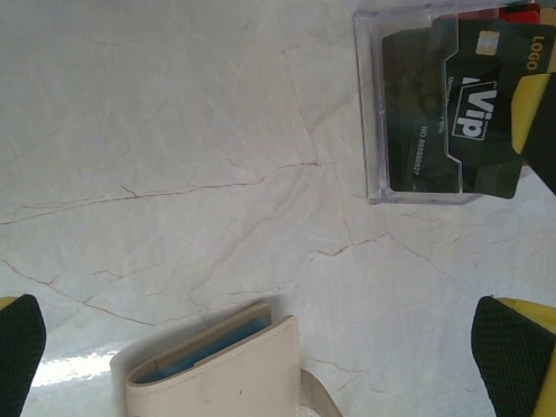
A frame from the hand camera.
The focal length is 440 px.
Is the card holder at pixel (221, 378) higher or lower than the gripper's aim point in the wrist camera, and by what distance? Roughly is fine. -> down 8 cm
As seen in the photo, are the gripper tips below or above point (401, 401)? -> above
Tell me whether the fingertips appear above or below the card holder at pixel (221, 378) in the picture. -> above
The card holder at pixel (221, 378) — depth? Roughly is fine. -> 17 cm
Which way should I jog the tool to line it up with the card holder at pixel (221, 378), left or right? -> left
